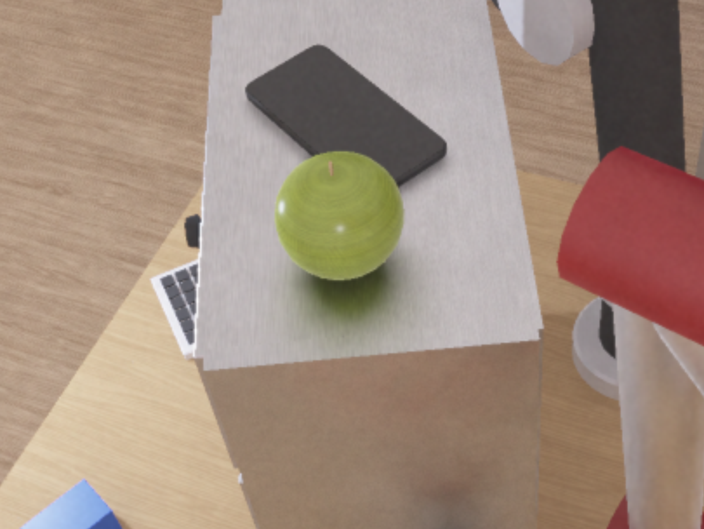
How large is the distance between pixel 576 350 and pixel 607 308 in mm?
82

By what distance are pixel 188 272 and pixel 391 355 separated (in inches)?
29.62

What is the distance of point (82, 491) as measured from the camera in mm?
1225

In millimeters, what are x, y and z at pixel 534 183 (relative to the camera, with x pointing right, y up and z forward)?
(231, 102, 1498)

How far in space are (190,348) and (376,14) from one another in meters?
0.566

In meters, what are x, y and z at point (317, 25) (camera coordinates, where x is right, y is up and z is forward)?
(-0.028, 0.189, 0.937)

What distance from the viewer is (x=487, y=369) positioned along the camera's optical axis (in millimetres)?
747

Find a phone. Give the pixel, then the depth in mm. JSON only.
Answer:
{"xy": [345, 113], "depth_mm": 857}

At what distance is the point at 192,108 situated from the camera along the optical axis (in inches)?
114.36

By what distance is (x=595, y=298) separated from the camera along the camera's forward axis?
1.374 m

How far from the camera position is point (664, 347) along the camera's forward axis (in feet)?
2.093

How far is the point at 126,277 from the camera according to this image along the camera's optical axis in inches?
101.64

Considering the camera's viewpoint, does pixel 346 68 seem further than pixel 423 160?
Yes

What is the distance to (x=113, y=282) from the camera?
257.6 cm

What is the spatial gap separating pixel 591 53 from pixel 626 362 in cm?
41.6

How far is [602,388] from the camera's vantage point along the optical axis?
1.280 metres
